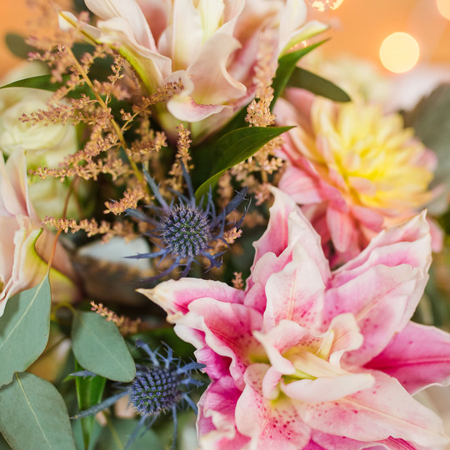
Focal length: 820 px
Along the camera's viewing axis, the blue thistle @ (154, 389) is 375 mm out.
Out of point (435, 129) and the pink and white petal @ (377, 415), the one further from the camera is point (435, 129).
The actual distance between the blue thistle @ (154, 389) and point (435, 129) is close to 246 mm.
